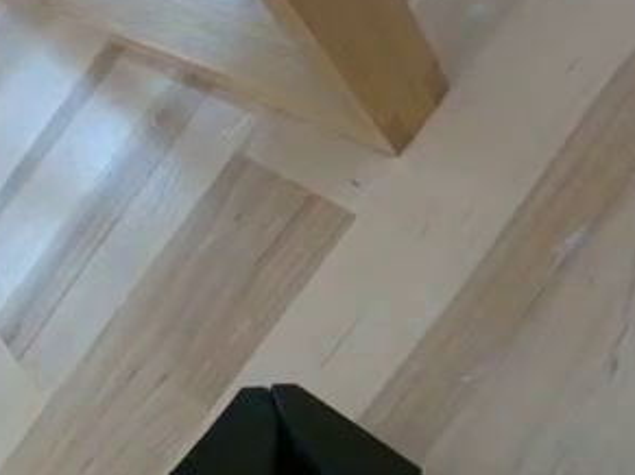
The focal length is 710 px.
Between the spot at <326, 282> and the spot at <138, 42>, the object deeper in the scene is the spot at <138, 42>.
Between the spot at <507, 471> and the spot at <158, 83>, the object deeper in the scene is the spot at <158, 83>.
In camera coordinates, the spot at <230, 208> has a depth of 17.8 centimeters.
